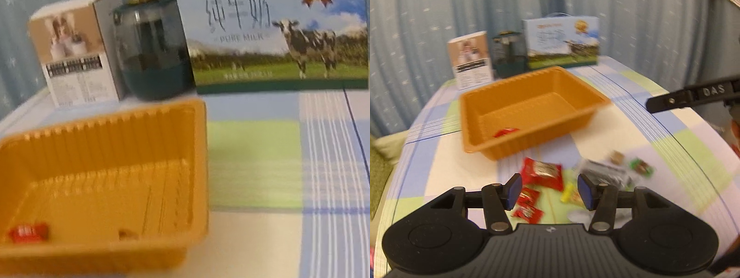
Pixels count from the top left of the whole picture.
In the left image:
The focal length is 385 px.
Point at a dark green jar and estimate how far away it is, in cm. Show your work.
Pixel: (152, 51)
Opposite edges: (116, 56), (186, 41)
Size in the image = sqrt((186 - 116)**2 + (56 - 41)**2) = 72 px
True size ~ 11.3 cm
Distance = focal length * true size / size in the image = 385 * 11.3 / 72 = 60.4 cm
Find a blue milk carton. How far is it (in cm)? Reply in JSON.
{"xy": [274, 27], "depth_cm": 48.9}
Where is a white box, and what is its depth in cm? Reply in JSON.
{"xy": [76, 51], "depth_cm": 61.2}
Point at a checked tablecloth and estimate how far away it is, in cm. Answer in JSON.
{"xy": [359, 201], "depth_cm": 33.4}
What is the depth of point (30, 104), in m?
0.767
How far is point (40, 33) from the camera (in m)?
0.606
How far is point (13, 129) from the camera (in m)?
0.677
